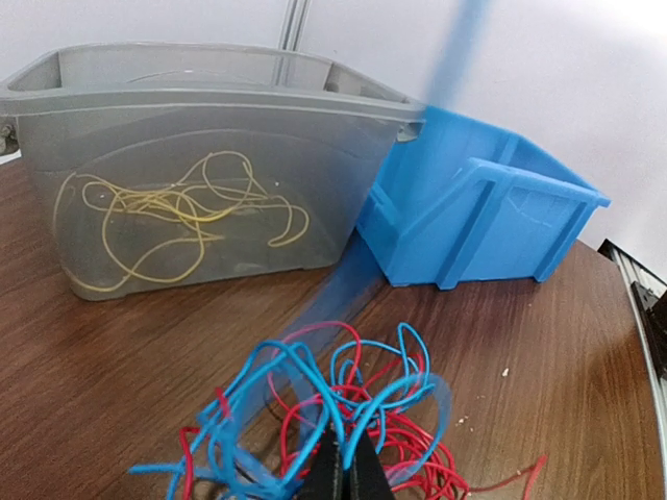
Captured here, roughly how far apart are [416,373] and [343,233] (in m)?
0.106

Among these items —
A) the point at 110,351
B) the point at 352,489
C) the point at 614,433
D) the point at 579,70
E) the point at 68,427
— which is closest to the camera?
the point at 352,489

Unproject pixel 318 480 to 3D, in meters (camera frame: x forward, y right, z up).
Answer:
(0.064, -0.005, -0.047)

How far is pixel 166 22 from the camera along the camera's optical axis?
382mm

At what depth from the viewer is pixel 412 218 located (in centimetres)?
22.1

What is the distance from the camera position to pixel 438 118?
12.70 inches

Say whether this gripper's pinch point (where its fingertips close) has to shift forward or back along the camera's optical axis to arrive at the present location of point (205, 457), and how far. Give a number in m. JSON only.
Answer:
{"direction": "forward", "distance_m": 0.042}

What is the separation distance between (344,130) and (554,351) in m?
0.242

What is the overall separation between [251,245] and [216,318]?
5.0cm

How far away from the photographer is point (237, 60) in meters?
0.254

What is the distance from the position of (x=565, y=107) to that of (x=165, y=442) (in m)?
0.637

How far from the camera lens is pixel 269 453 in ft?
0.479

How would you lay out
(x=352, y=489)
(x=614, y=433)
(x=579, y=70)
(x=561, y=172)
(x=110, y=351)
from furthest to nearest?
(x=579, y=70)
(x=561, y=172)
(x=614, y=433)
(x=110, y=351)
(x=352, y=489)

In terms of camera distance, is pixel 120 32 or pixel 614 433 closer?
pixel 614 433

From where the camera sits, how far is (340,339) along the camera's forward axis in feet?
0.700

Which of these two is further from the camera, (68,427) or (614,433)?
(614,433)

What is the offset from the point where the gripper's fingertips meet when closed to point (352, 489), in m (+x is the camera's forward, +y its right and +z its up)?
(-0.029, 0.001, 0.005)

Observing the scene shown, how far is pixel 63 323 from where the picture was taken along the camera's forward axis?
0.160 m

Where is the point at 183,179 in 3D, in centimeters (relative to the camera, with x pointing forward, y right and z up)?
(15.5, -7.7, 3.9)

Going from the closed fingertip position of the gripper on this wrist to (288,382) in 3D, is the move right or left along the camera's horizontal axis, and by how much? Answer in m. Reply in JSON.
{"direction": "left", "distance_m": 0.030}

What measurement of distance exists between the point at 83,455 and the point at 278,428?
9.8cm

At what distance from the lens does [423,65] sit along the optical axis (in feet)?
1.761

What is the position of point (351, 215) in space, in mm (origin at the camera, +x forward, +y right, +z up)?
(233, 6, 31)

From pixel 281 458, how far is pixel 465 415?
0.111 m

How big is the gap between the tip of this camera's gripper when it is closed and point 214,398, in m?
0.096

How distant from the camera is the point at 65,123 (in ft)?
0.334

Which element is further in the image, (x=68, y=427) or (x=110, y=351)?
(x=110, y=351)
